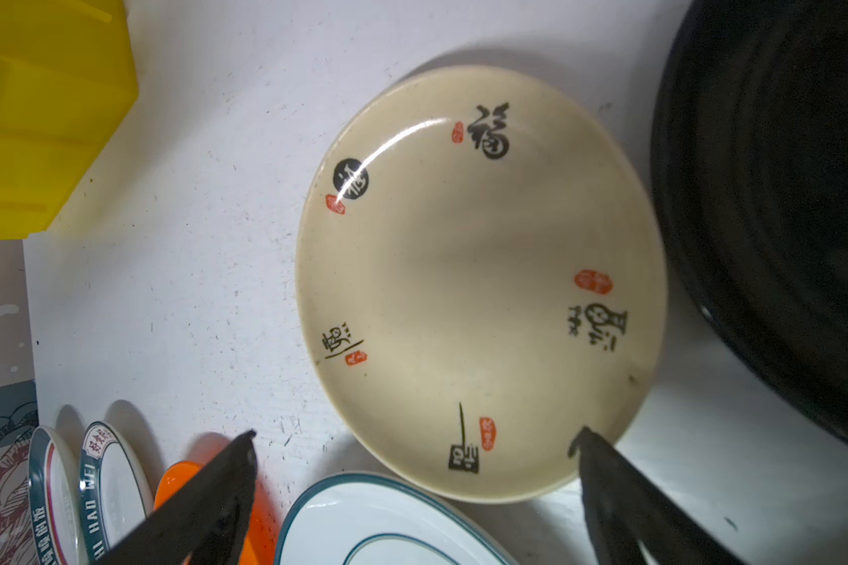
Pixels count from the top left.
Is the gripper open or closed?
It is open
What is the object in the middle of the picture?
It is a round plate decorated with black and red characters.
Set the gripper width for the glazed cream plate @ 477,282: how wide is it?
0.150 m
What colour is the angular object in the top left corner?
Bright yellow
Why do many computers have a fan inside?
The fan moves air through the computer to keep its parts from overheating.
I want to know how far the glazed cream plate @ 477,282 is from the camera.
0.139 m
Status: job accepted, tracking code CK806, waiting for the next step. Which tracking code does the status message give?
The tracking code is CK806.
